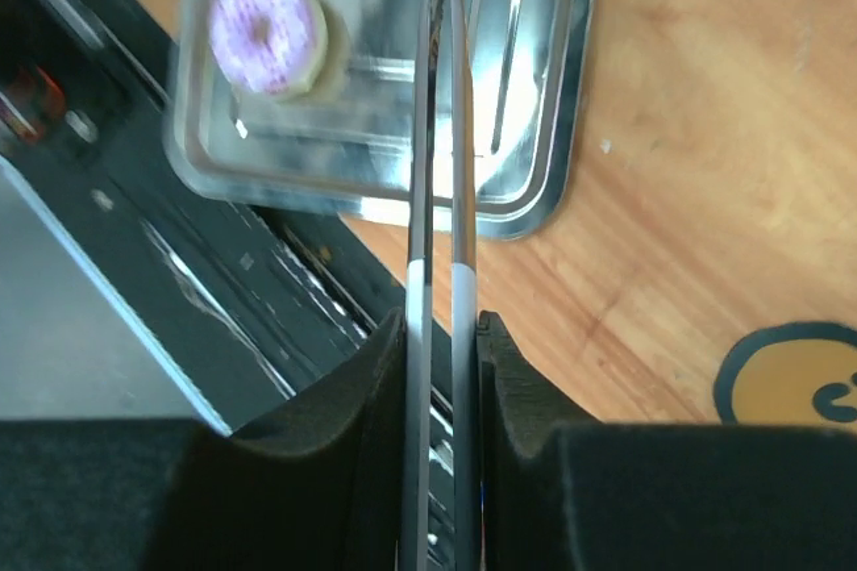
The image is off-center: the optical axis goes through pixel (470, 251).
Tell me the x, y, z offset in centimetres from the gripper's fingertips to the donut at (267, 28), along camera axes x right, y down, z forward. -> -10.9, -14.7, 17.1
